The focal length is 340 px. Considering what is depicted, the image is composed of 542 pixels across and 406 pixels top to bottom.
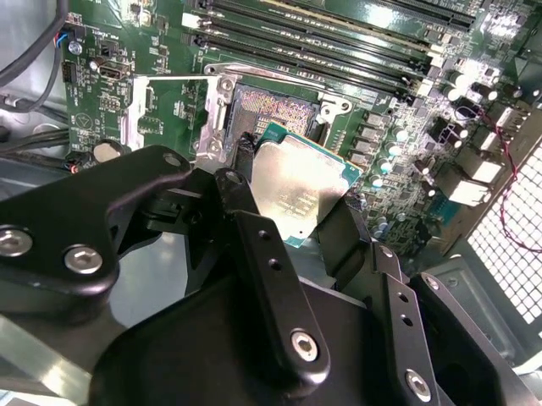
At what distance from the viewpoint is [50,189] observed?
0.245 ft

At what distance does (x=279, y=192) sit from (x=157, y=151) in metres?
0.055

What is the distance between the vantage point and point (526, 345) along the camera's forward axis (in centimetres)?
19.0

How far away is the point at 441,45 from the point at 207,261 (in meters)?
0.205

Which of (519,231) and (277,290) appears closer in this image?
(277,290)

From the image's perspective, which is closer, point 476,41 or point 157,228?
point 157,228

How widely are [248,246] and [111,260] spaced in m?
0.031

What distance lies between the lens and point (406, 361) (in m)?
0.072

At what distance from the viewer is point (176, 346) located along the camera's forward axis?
6.1 centimetres

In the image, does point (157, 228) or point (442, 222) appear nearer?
point (157, 228)

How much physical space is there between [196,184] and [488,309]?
0.680ft

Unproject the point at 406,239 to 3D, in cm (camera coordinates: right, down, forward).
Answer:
(12.3, 3.5, 30.2)

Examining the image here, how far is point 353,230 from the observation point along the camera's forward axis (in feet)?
0.428

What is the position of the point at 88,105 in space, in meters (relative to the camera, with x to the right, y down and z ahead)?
(-0.129, -0.068, 0.237)

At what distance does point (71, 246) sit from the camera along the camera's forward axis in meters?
0.064

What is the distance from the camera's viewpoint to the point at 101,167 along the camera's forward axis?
0.290 ft

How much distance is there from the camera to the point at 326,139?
9.47 inches

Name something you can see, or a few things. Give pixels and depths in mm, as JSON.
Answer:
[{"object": "cpu", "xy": [295, 189], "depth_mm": 139}]
